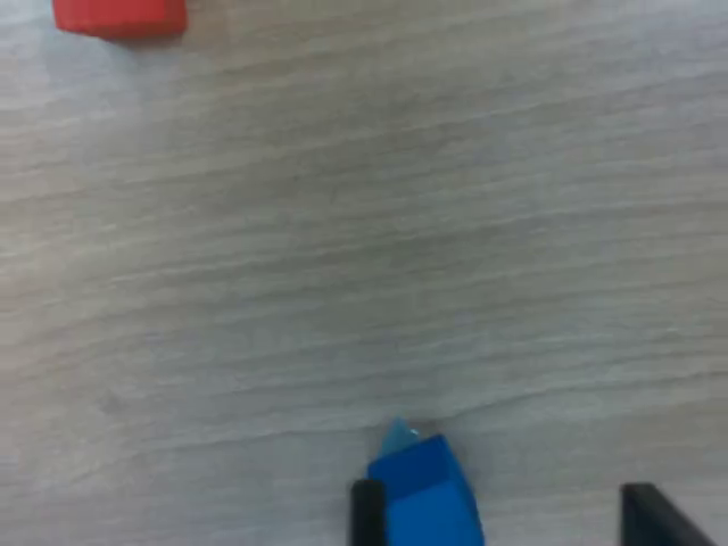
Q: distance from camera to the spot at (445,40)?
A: 0.183 meters
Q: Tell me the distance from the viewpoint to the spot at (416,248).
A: 0.198 meters
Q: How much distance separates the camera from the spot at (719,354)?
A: 0.206 meters
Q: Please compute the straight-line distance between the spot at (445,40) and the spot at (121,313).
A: 0.120 meters
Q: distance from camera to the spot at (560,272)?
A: 0.199 meters
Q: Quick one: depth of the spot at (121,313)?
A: 0.205 meters
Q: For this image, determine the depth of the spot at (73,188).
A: 0.195 meters
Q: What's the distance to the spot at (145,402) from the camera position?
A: 0.213 meters
